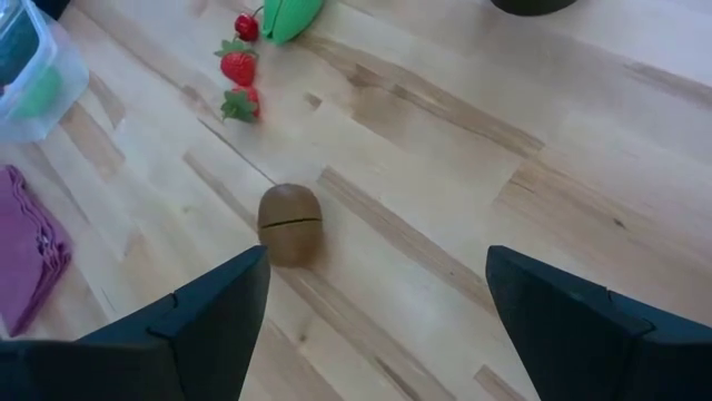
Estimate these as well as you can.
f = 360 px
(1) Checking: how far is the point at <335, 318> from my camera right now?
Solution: 27.7 centimeters
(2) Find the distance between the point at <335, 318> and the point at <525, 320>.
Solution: 20.6 centimeters
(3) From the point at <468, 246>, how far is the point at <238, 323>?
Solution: 20.0 centimeters
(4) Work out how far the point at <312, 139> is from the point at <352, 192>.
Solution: 6.5 centimeters
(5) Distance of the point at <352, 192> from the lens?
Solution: 29.5 centimeters
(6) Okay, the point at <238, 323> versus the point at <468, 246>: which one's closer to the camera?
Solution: the point at <238, 323>
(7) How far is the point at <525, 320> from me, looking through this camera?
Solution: 8.8 centimeters
